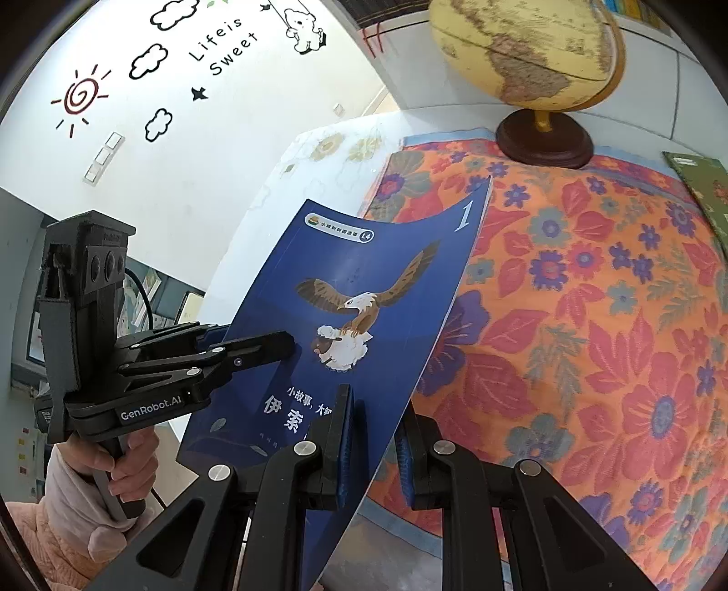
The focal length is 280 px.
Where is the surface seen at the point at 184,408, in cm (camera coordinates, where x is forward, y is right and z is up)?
(10.8, -8.6, -4.1)

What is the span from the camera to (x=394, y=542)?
0.208 metres

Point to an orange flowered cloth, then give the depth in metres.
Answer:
(592, 296), 0.190 metres

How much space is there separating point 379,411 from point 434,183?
0.293 meters

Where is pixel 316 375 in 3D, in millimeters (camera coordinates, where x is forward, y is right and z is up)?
(161, -30, -31)

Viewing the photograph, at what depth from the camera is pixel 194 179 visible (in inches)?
40.42

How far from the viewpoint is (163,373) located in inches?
4.55

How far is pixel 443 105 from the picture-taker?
37.5 centimetres

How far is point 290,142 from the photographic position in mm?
1347

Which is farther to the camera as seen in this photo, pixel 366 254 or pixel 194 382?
pixel 366 254

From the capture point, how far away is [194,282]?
3.986 ft

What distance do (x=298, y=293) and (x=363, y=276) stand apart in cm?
4.8

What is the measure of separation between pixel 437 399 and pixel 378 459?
14.8cm

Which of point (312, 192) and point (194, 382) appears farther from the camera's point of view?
point (312, 192)

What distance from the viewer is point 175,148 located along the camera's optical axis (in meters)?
0.890

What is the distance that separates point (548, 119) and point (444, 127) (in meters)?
0.174

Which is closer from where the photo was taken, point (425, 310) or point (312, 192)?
point (425, 310)

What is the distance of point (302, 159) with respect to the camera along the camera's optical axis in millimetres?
528
